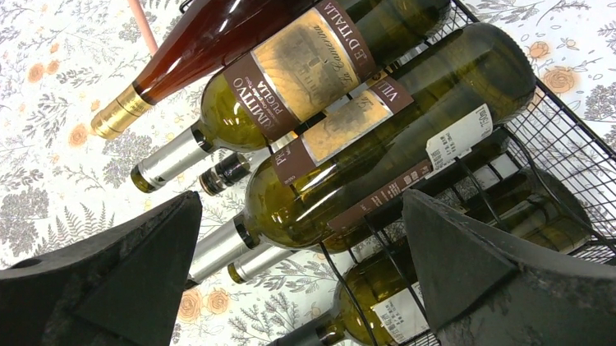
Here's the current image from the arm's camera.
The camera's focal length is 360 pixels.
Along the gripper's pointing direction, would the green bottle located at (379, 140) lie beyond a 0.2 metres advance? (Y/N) N.
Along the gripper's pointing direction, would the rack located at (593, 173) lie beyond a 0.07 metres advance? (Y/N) Y.
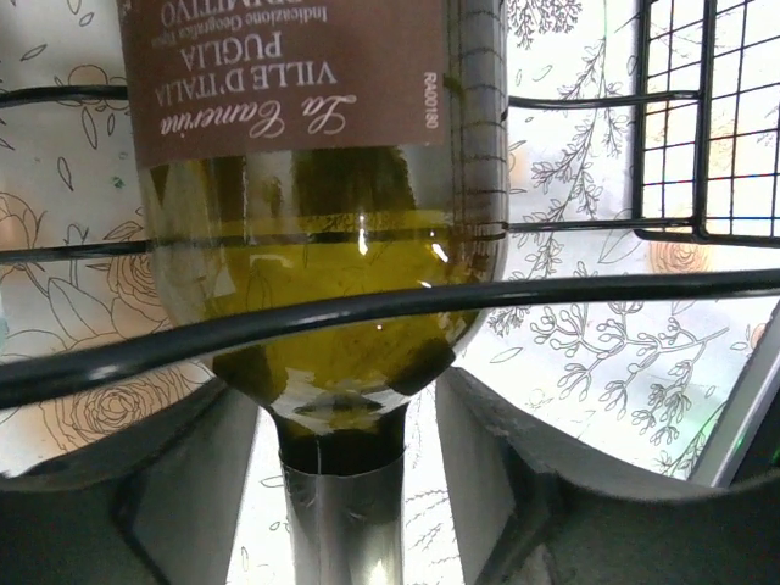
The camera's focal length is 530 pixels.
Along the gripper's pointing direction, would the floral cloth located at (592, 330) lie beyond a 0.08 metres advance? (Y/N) N.
